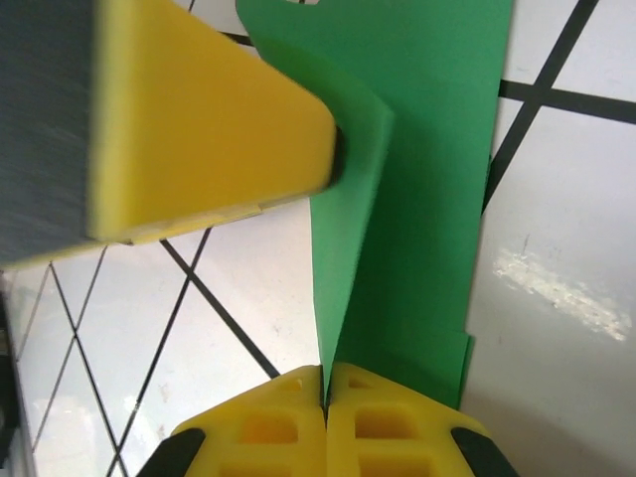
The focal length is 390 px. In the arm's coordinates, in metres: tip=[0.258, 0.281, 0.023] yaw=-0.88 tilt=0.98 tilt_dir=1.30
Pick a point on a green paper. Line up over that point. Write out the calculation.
Green paper: at (429, 57)
Going straight down, the gripper lands at: (363, 383)
Error right in the image ≈ 0.031 m
Error up in the image ≈ 0.082 m
Image right, in the arm's axes = (cos(yaw), sin(yaw)) = (cos(-0.88), sin(-0.88)) = (0.637, -0.771)
Image up, in the arm's axes = (-sin(yaw), cos(yaw)) = (0.771, 0.637)
Move = error right × image right + error up × image up = 0.031 × (0.637, -0.771) + 0.082 × (0.771, 0.637) = (0.083, 0.028) m
Goal = tip + move = (0.258, 0.281) + (0.083, 0.028) = (0.341, 0.309) m
Distance to move = √(0.083² + 0.028²) = 0.088 m
Already lined up (within 0.02 m)? 0.088 ≥ 0.02, so no
